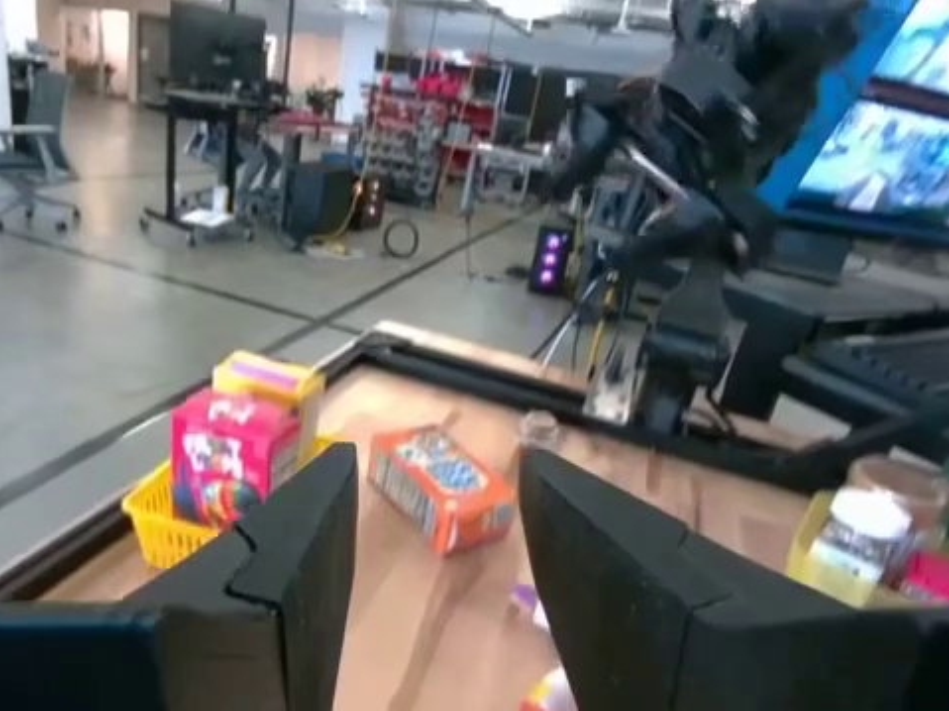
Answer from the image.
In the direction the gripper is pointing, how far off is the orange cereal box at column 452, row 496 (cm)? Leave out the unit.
31.7
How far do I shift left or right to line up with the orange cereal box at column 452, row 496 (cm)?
right: 4.1
